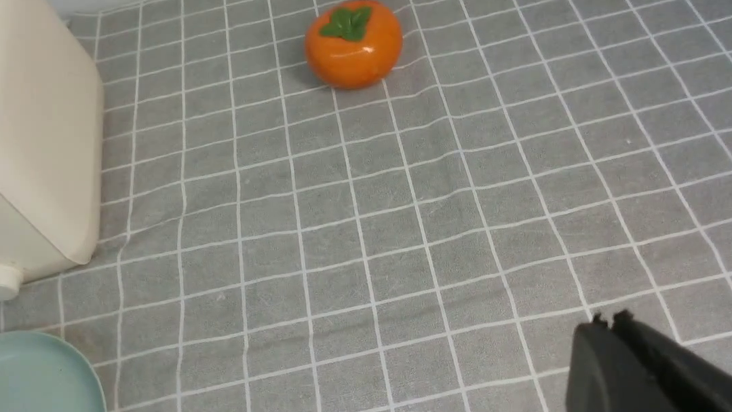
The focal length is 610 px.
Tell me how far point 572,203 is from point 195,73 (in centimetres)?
39.0

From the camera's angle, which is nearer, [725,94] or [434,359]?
[434,359]

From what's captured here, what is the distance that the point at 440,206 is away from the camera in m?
0.489

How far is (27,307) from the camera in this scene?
49.7cm

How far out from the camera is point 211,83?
61.7 cm

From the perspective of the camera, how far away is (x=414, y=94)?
22.10 inches

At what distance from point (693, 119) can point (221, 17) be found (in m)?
0.475

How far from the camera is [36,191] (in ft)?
1.422

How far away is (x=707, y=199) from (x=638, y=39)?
6.98 inches

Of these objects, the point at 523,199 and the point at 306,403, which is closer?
the point at 306,403

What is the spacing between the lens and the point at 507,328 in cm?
42.2

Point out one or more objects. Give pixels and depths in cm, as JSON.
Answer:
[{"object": "bread machine", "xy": [24, 147], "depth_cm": 42.9}]

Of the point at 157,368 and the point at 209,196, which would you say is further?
the point at 209,196

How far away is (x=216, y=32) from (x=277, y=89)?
0.399 feet

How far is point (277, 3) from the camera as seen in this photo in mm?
674

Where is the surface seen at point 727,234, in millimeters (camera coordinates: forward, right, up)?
(435, 255, -20)

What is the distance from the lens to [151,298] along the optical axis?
485mm

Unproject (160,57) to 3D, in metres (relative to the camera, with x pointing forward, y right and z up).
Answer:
(0.653, -0.216, 0.156)
